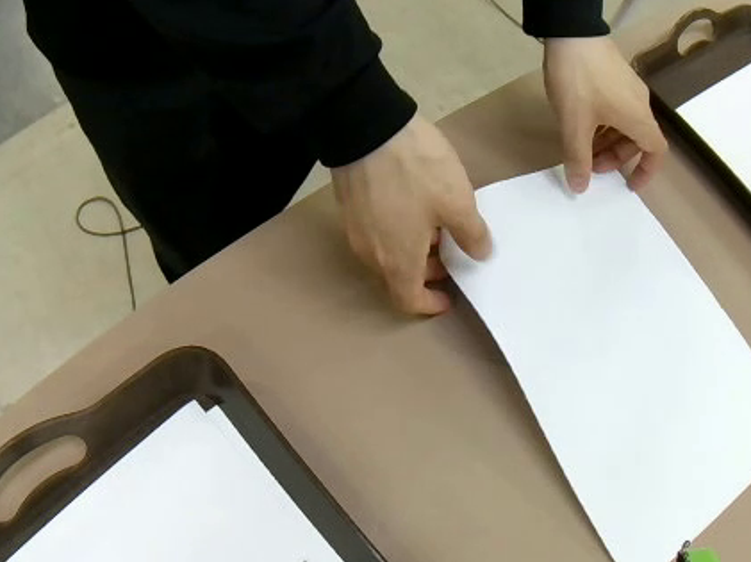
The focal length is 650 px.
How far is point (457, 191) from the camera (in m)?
0.376
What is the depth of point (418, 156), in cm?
36.1
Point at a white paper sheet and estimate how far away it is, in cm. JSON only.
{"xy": [660, 411], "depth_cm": 46.5}
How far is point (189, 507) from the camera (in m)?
0.362
